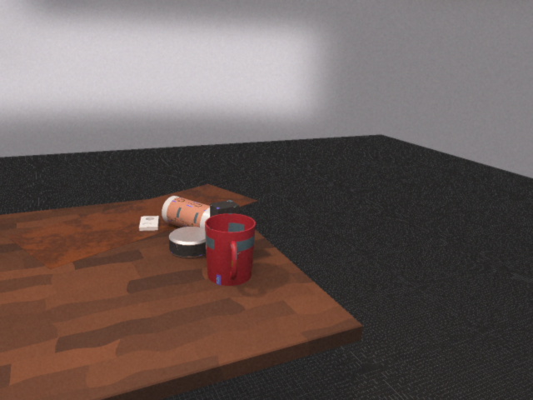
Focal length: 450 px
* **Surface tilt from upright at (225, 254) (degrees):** 2
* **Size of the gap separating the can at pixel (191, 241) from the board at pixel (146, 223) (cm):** 9
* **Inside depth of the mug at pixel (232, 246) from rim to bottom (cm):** 10
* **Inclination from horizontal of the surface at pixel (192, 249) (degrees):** 90
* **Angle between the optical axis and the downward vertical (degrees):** 71
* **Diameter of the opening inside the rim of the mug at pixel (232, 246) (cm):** 8
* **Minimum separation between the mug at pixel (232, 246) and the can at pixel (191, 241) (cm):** 5
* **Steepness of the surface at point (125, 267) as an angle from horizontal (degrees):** 0
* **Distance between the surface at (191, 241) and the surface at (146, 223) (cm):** 20
